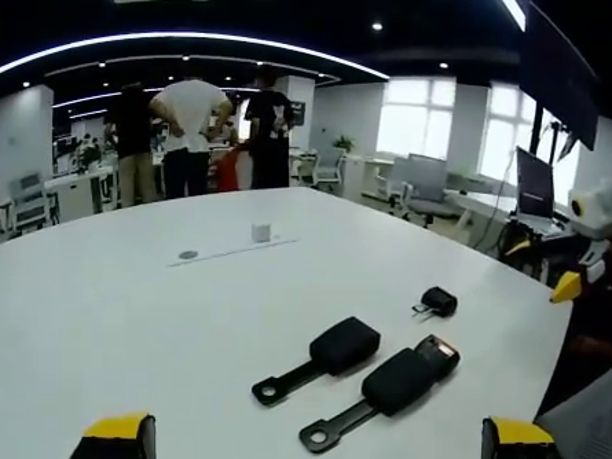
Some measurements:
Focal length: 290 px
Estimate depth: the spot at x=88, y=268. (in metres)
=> about 0.460 m
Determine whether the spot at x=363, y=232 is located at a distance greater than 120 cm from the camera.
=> no
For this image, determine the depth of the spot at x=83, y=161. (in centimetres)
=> about 271.3 cm
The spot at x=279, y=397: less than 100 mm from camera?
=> no
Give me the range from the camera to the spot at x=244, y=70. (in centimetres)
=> about 578.9 cm
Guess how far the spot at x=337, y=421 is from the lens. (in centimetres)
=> about 21.6 cm
